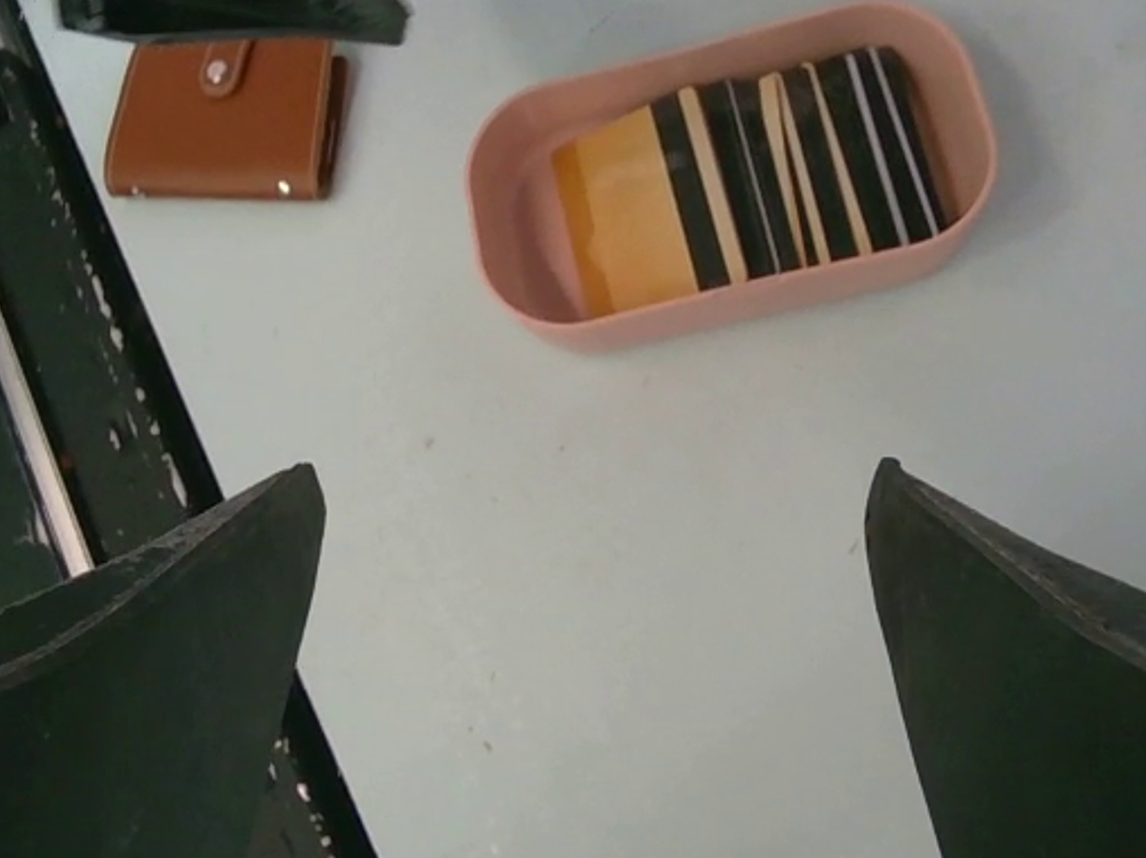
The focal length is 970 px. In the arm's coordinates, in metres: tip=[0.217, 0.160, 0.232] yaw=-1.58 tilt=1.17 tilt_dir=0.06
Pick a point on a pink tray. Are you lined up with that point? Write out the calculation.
Pink tray: at (561, 109)
Spot straight below the gripper: (692, 584)
Offset right in the picture: about -0.044 m
Offset up in the picture: about 0.184 m
Picture right, in the arm's axes = (cos(yaw), sin(yaw)) = (cos(-1.58), sin(-1.58)) = (-0.009, -1.000)
Picture up, in the arm's axes = (-sin(yaw), cos(yaw)) = (1.000, -0.009)
Move = offset right * picture right + offset up * picture up = -0.044 * (-0.009, -1.000) + 0.184 * (1.000, -0.009) = (0.184, 0.042) m
New position = tip + move = (0.217, 0.160) + (0.184, 0.042) = (0.401, 0.202) m
Distance to move = sqrt(0.184^2 + 0.042^2) = 0.189 m
Lined up (within 0.02 m)? 0.189 >= 0.02, so no
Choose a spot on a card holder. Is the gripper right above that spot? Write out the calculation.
Card holder: at (230, 111)
Spot straight below the gripper: (692, 584)
Offset right in the picture: about -0.196 m
Offset up in the picture: about 0.206 m
Picture right, in the arm's axes = (cos(yaw), sin(yaw)) = (cos(-1.58), sin(-1.58)) = (-0.009, -1.000)
Picture up, in the arm's axes = (-sin(yaw), cos(yaw)) = (1.000, -0.009)
Move = offset right * picture right + offset up * picture up = -0.196 * (-0.009, -1.000) + 0.206 * (1.000, -0.009) = (0.208, 0.194) m
New position = tip + move = (0.217, 0.160) + (0.208, 0.194) = (0.425, 0.354) m
Distance to move = sqrt(0.208^2 + 0.194^2) = 0.284 m
Lined up (within 0.02 m)? 0.284 >= 0.02, so no
